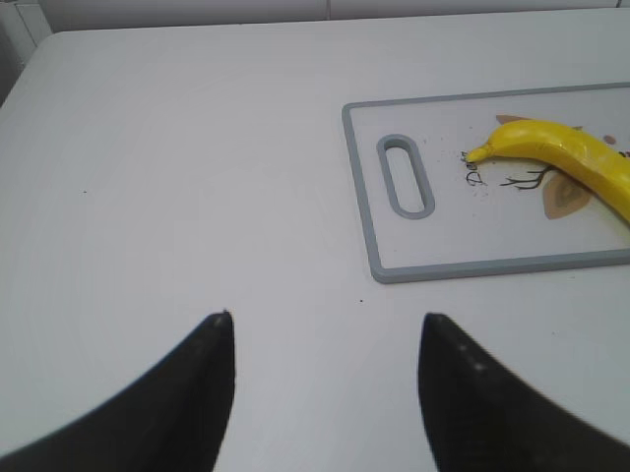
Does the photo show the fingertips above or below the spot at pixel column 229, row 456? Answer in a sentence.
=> In the photo, the fingertips are above the spot at pixel column 229, row 456.
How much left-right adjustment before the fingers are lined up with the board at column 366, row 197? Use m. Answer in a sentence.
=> The lateral offset of the board at column 366, row 197 from the gripper fingertips is 0.041 m to the right.
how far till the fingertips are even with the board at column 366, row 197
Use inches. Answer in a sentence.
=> In the gripper's forward direction, the gap from the tips to the board at column 366, row 197 measures 12.6 in.
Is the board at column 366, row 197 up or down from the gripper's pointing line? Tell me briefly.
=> Shift down.
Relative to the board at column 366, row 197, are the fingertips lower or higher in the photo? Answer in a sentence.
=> The fingertips are lower in the photo.
